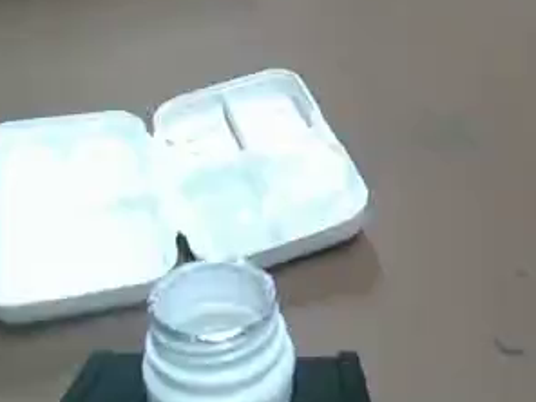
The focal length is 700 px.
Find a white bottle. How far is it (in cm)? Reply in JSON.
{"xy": [212, 364], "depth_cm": 12.4}
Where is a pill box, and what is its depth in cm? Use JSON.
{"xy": [158, 183], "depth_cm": 30.4}
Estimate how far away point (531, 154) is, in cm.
33.0
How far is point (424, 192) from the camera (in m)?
0.31
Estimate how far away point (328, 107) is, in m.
0.36
